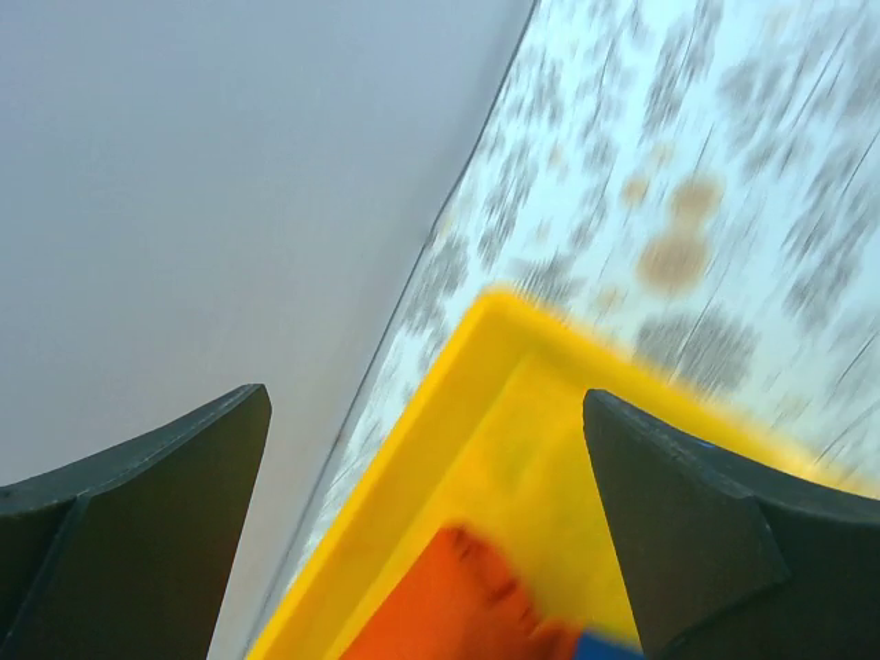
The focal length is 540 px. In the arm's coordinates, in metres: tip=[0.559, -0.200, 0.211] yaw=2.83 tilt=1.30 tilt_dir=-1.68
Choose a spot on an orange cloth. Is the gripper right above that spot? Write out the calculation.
Orange cloth: at (459, 605)
Where the gripper would land: (635, 468)
Offset right in the picture ≈ -0.081 m
Offset up in the picture ≈ -0.069 m
Picture right, in the arm's axes = (cos(yaw), sin(yaw)) = (cos(2.83), sin(2.83)) = (-0.952, 0.307)
Picture up, in the arm's axes = (-sin(yaw), cos(yaw)) = (-0.307, -0.952)
Move = offset right · picture right + offset up · picture up = -0.081 · (-0.952, 0.307) + (-0.069) · (-0.307, -0.952) = (0.098, 0.041) m
New position = tip + move = (0.559, -0.200) + (0.098, 0.041) = (0.657, -0.159) m
Length of the move = √(0.098² + 0.041²) = 0.106 m
Lined up (within 0.02 m)? 0.106 ≥ 0.02, so no
